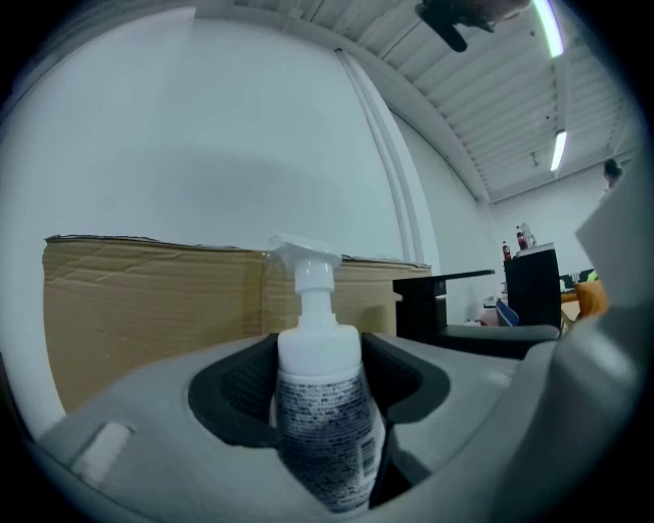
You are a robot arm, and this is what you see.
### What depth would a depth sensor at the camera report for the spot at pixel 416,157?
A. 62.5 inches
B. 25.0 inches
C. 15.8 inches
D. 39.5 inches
D

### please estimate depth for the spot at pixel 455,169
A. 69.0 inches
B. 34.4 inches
A

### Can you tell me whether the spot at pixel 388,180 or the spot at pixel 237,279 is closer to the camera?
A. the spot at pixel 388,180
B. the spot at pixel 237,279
B

